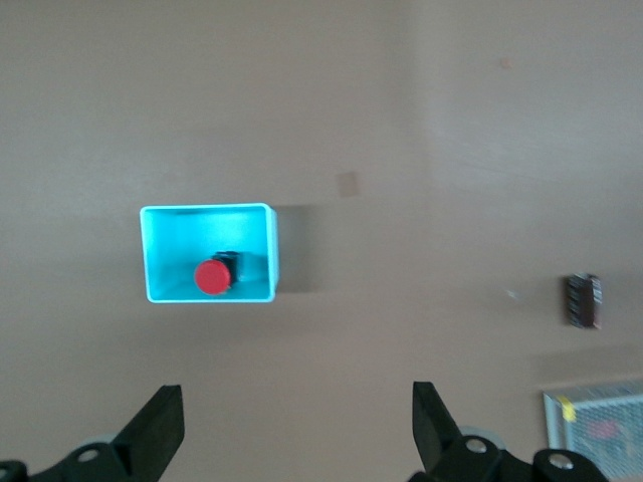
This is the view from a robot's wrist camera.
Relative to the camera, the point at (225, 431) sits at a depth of 0.53 metres.
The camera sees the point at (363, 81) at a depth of 0.46 metres.
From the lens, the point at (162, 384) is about 0.52 metres away.
